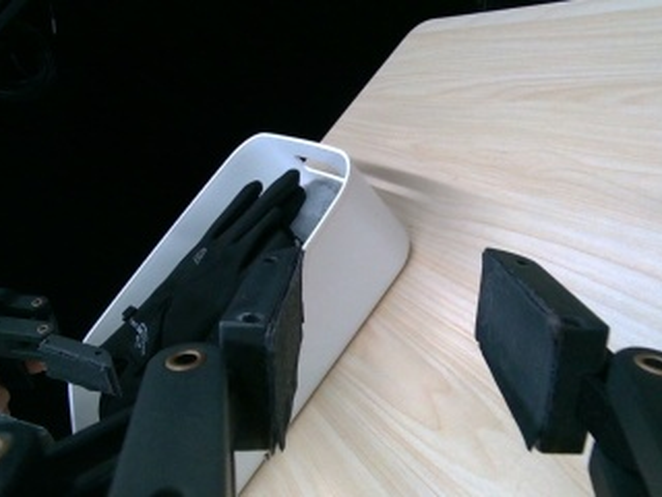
The bin at column 354, row 243 or the black glove at column 220, row 257, farther from camera? Format: JSON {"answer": "black glove"}
What's the z-distance of the spot at column 605, row 69 from the camera in centimetres? Format: JSON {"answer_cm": 32.9}
I'd like the distance from the camera to the spot at column 650, row 23. I need it in centimetres. Format: JSON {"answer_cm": 32.5}
Estimate how far from the lens the spot at column 418, row 363 is. I need it in centimetres. Format: JSON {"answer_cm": 29.3}
Depth ordering question: the spot at column 559, row 81 in front of the spot at column 522, row 224 relative to the camera? Format: JSON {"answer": false}
Distance of the spot at column 619, row 71 from camera < 50 cm? Format: JSON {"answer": true}
So how far away from us is the spot at column 621, row 148 in this picture in centimetres? Format: JSON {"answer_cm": 28.4}
